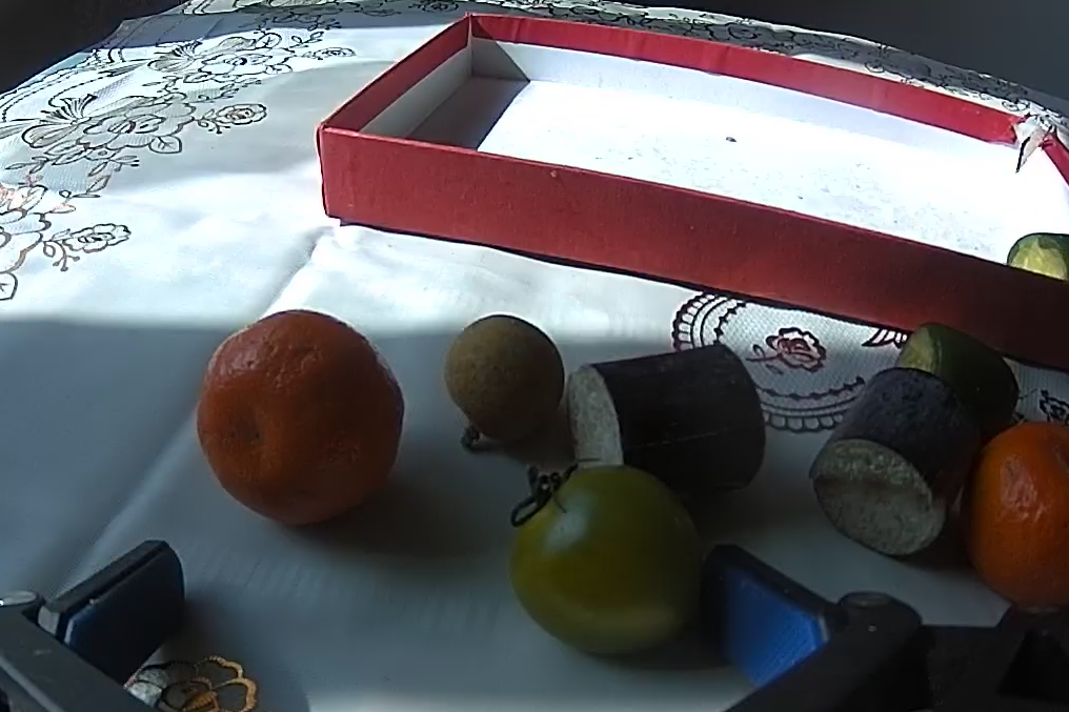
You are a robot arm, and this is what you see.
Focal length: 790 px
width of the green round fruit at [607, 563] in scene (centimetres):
3.3
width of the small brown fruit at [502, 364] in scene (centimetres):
2.9
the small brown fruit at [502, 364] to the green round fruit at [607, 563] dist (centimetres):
6.3
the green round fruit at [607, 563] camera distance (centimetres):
12.7
